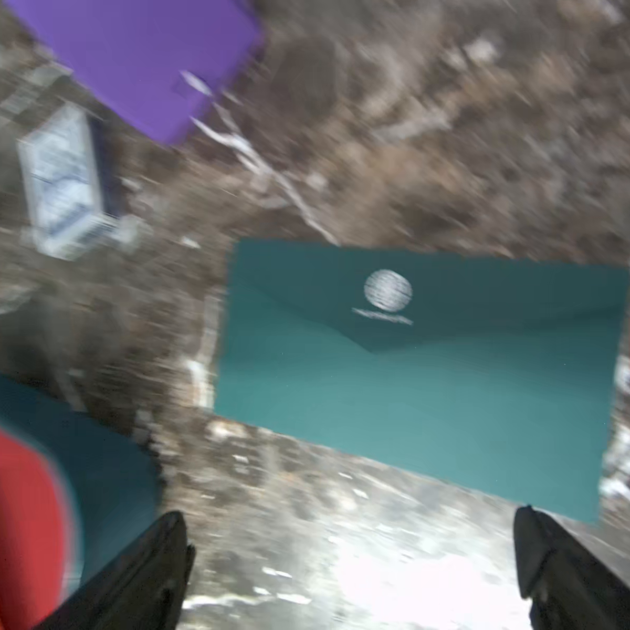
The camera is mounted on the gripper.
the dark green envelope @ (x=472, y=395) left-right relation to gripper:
right
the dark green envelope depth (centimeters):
18.2
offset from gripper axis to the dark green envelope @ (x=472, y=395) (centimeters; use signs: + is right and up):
(6.2, -2.4)
